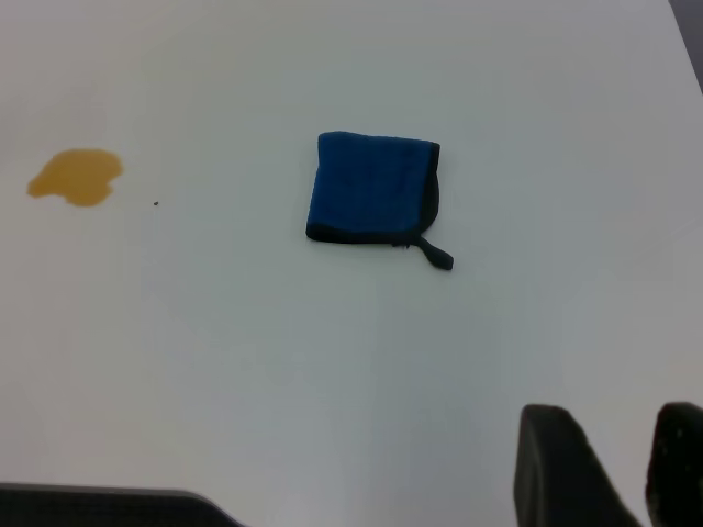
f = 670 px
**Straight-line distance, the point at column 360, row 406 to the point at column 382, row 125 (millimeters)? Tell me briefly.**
Estimated: 279 millimeters.

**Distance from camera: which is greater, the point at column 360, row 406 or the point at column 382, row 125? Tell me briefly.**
Looks like the point at column 382, row 125.

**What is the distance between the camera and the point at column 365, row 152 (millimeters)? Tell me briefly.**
About 592 millimeters.

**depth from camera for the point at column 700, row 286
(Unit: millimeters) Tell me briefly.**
It's about 544 millimeters away.

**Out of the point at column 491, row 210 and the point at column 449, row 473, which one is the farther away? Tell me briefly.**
The farther one is the point at column 491, row 210.

